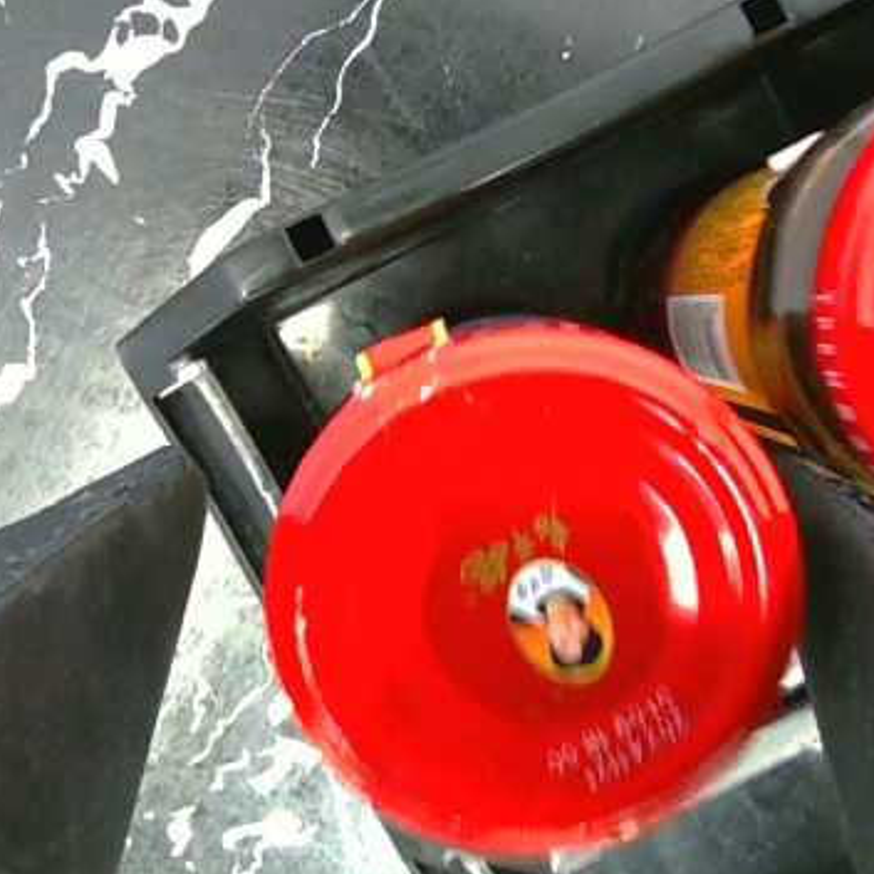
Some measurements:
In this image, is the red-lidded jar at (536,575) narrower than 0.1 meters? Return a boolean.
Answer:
True
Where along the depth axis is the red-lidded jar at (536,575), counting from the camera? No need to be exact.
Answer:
0.11 meters
